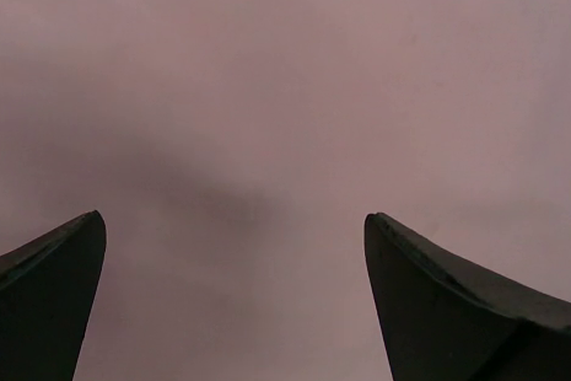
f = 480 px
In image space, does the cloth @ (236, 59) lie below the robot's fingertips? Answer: no
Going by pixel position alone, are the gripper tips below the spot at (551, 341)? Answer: no
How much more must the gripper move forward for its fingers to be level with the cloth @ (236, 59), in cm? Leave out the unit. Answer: 8.4
